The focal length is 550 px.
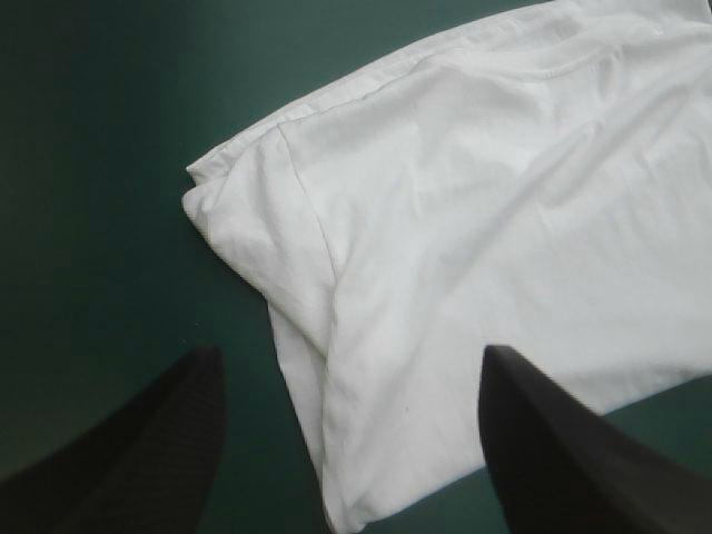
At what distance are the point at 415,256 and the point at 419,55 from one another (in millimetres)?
159

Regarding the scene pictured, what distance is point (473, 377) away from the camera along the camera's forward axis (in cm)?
37.7

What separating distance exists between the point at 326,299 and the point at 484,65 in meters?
0.213

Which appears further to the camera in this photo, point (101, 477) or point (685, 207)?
point (685, 207)

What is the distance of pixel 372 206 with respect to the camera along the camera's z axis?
381 mm

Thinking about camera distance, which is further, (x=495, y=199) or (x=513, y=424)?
(x=495, y=199)

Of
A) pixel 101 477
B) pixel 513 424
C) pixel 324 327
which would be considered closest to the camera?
pixel 101 477

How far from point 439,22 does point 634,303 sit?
258 mm

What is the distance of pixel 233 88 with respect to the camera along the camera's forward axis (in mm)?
411

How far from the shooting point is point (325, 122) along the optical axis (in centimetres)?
38.3

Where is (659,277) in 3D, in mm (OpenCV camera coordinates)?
(224, 28, 405)

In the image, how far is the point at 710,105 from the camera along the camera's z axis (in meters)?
0.437

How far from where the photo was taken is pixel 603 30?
1.440 feet

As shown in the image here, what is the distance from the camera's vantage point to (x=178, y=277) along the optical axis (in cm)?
37.7

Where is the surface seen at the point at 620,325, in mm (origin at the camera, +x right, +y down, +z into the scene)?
(191, 61, 394)

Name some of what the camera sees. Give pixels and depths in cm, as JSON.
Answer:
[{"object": "T-shirt", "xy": [501, 221], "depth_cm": 39.6}]

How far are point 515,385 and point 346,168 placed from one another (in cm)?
30.4

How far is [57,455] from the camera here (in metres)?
0.076
